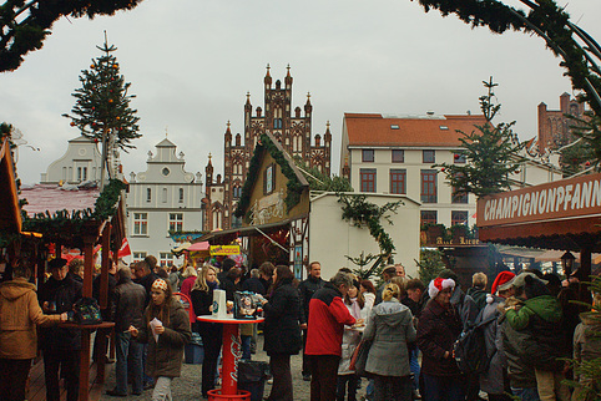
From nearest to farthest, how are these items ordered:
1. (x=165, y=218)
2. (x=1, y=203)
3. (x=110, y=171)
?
(x=1, y=203), (x=110, y=171), (x=165, y=218)

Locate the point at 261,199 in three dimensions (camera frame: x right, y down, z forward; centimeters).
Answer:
(-169, -3, 3140)

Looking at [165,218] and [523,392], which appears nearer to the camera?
[523,392]

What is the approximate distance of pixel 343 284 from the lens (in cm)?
858

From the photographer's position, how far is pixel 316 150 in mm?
75627

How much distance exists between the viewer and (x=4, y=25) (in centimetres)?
537

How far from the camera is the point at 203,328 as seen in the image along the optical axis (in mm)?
9990

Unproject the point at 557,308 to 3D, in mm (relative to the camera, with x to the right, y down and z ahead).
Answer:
(2135, 896, 6136)

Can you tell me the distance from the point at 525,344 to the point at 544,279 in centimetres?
155

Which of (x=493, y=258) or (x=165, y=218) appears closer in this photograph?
(x=493, y=258)

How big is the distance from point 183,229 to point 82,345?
50.6 meters

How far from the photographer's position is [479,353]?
692cm

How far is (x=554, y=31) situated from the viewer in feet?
18.7

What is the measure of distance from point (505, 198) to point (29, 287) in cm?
579

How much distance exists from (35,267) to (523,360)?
909cm

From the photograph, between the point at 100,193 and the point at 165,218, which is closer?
the point at 100,193

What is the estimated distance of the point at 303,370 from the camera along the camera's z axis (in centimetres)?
1153

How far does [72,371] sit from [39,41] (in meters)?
4.27

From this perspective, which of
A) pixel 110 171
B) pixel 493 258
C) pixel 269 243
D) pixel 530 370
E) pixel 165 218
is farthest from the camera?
pixel 165 218

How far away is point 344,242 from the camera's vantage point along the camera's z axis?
21338mm

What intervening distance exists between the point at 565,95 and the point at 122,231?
68.9 meters

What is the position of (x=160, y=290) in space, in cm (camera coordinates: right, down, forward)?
(-142, 91, 735)

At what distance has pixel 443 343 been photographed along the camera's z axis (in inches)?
278
